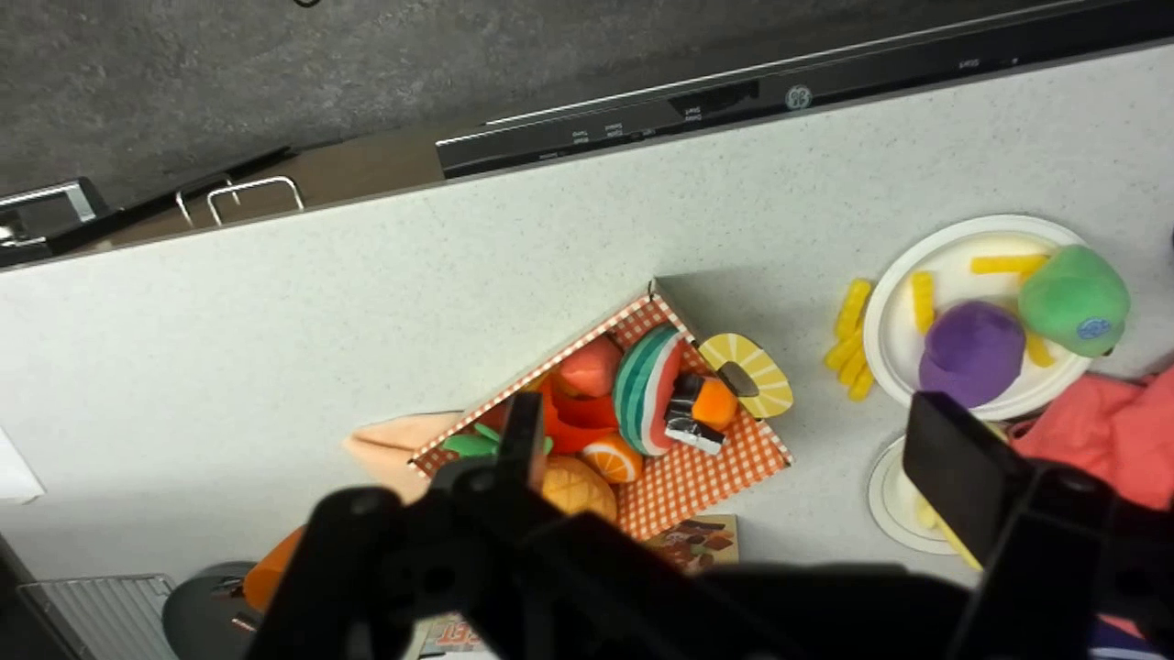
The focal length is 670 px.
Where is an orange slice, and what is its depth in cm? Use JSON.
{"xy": [614, 458], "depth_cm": 60.9}
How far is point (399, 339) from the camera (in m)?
0.640
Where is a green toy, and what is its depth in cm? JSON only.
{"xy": [1076, 302], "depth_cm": 45.7}
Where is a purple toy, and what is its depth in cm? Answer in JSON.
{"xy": [972, 355], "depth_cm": 48.7}
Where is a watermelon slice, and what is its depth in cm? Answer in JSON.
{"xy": [642, 385], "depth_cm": 55.3}
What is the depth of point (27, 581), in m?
0.894
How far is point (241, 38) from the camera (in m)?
1.354
